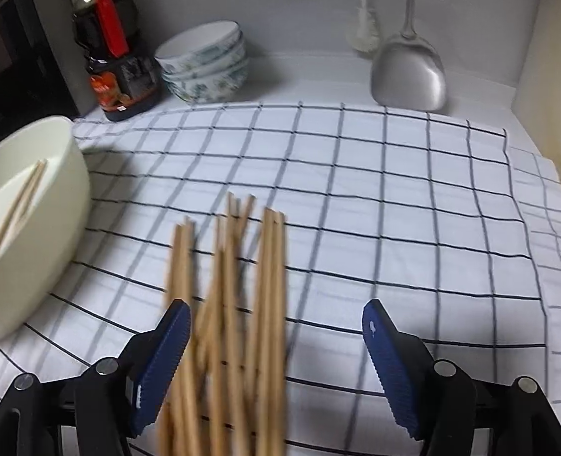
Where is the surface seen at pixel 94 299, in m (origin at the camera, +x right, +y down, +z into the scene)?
(-0.151, 0.058, 0.213)

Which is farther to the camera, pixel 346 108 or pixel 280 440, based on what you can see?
pixel 346 108

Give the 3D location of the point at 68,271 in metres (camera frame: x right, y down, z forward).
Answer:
(-0.196, 0.039, 0.232)

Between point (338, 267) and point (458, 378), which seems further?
point (338, 267)

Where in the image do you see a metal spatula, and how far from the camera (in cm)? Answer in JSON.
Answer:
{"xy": [409, 64], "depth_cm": 28.7}

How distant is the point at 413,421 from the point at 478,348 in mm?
142

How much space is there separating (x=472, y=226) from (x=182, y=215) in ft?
0.83

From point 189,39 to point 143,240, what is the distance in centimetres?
28.7

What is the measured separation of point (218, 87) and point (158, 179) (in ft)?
0.46

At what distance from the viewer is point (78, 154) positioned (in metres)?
0.25

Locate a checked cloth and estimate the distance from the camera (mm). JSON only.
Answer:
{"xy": [374, 218], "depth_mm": 239}

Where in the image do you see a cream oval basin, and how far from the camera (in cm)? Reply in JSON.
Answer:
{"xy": [60, 173], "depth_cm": 20.5}

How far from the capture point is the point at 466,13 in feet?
0.91

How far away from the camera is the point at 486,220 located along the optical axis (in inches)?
8.81

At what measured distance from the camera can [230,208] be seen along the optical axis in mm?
260

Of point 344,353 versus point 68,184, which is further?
point 68,184

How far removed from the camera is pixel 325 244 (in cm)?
22.9

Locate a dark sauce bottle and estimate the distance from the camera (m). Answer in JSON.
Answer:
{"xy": [110, 44], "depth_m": 0.314}

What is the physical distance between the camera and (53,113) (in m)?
0.44

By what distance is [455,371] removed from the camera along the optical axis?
0.07 metres

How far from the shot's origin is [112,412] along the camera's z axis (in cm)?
5.5
